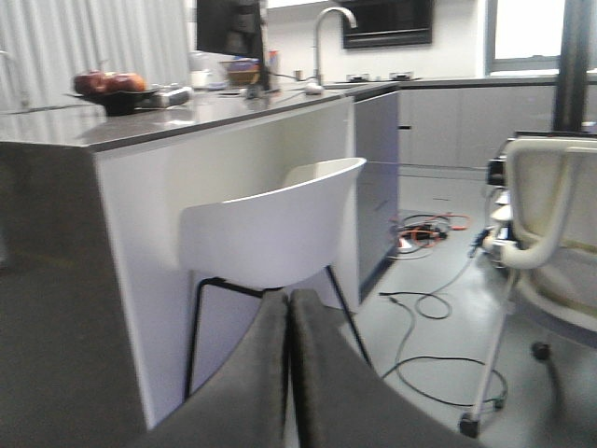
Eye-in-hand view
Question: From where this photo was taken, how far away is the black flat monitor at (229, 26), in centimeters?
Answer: Approximately 182.6 centimeters

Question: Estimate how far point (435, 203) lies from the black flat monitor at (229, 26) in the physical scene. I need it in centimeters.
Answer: Approximately 222.3 centimeters

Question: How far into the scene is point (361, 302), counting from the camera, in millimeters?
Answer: Approximately 2070 millimeters

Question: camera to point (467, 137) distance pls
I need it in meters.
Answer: Approximately 3.943 meters

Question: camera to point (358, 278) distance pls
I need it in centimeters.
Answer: Approximately 201.4 centimeters

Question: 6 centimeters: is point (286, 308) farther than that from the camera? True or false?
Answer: True

